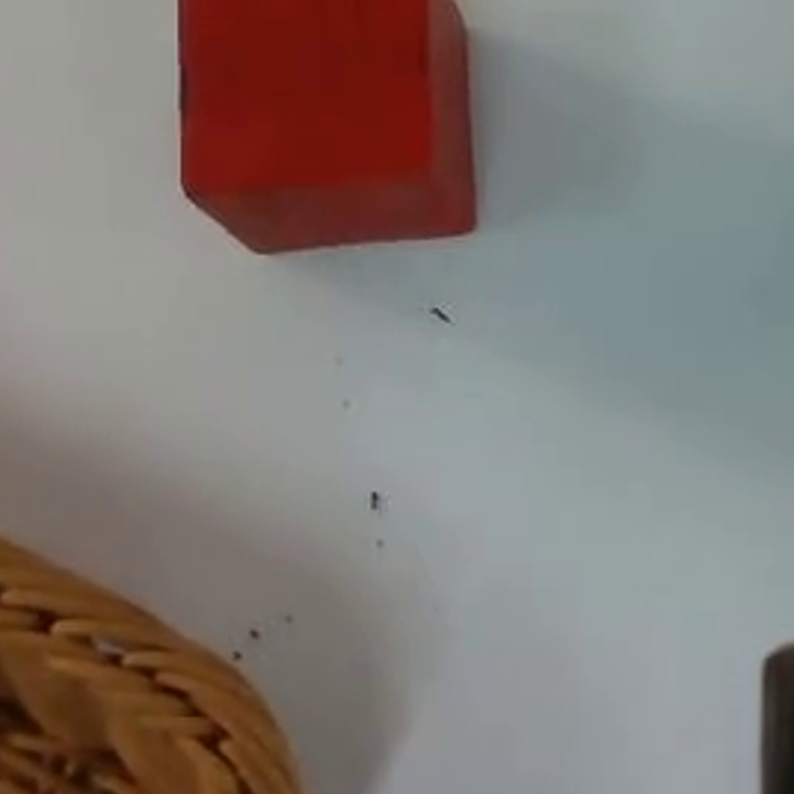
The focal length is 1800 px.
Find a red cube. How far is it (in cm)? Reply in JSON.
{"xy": [321, 51], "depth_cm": 34.1}
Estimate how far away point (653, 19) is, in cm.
38.9
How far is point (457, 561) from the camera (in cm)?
36.6
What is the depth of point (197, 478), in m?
0.376
